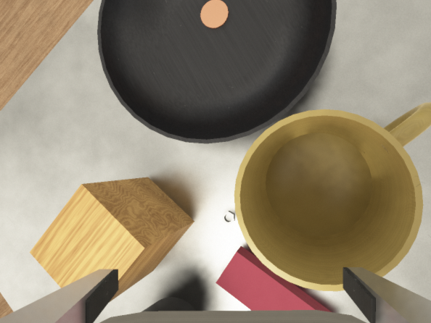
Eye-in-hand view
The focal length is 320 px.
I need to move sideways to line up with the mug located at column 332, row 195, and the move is eight centimetres to the right.
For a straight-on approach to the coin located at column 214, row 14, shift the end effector one centimetre to the left and seventeen centimetres up.
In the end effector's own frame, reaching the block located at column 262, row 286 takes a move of two centimetres to the right, five centimetres down and ten centimetres forward.
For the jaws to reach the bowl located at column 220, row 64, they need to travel one centimetre to the left, thirteen centimetres up and thirteen centimetres forward.
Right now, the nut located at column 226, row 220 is twelve centimetres from the gripper tips.
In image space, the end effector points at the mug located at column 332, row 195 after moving up.
